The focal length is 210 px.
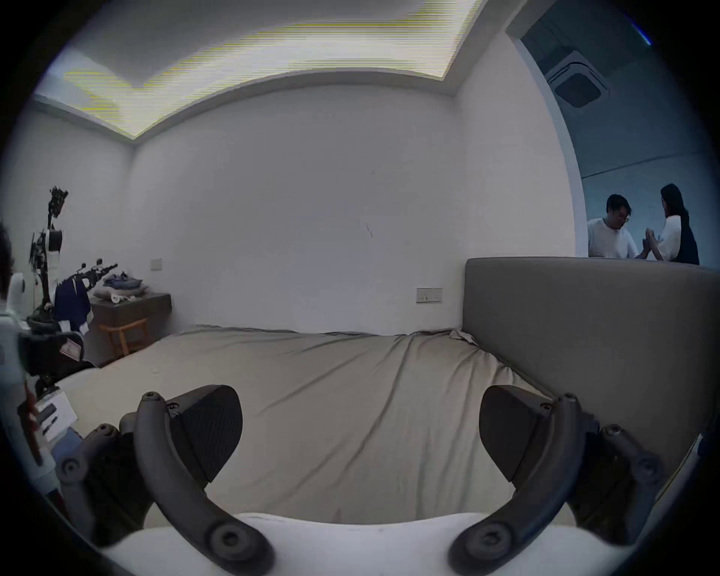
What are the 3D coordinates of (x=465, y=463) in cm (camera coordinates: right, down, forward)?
(24.9, 41.0, 34.8)

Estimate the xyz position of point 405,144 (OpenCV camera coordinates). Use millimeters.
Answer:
(309, -966, 1201)

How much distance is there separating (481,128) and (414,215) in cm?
78.0

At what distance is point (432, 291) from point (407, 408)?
878 mm

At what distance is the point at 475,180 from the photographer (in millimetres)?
1191

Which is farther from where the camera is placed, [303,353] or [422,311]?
[422,311]

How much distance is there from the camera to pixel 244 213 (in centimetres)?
125.1

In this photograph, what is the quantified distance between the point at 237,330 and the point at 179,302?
63.3 cm

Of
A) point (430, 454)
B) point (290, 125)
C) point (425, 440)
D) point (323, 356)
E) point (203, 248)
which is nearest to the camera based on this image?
point (430, 454)

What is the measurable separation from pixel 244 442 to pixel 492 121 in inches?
71.76

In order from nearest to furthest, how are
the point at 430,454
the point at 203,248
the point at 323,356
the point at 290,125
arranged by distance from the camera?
the point at 430,454, the point at 323,356, the point at 290,125, the point at 203,248

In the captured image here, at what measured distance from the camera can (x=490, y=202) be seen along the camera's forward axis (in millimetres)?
1069

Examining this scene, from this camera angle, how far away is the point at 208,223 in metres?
1.250

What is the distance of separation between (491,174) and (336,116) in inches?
43.12

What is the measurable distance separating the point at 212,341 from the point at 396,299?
117.8 centimetres

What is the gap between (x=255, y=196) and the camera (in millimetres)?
1238

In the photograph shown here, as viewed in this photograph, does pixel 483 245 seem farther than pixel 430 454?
Yes

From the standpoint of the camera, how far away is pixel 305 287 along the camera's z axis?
4.334 feet

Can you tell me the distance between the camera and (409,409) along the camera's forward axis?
0.594 metres

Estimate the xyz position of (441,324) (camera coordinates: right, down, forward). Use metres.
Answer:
(0.549, 0.242, 1.362)

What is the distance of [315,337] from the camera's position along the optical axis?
126.2 cm

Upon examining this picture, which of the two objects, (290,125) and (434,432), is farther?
(290,125)

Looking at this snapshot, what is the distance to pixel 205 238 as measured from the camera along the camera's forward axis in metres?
1.263
